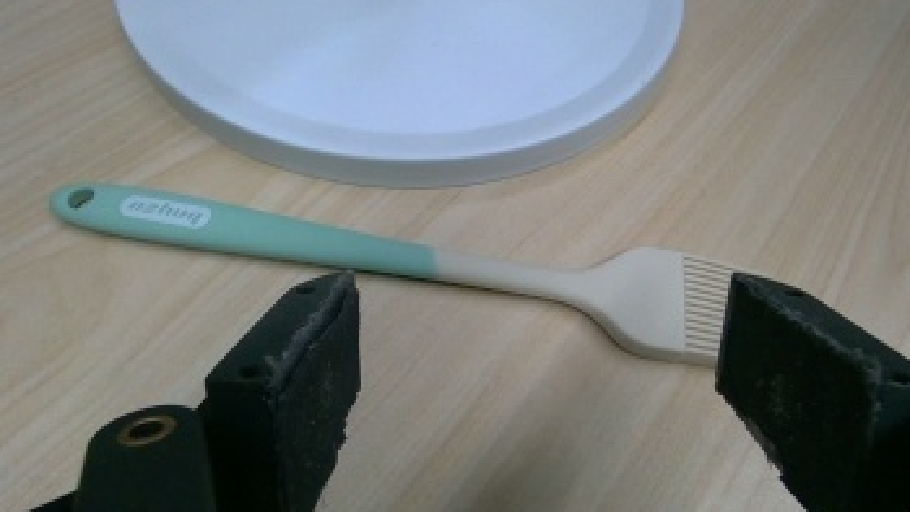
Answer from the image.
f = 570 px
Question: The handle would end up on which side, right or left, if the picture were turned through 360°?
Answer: left

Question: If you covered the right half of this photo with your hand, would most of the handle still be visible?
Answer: yes

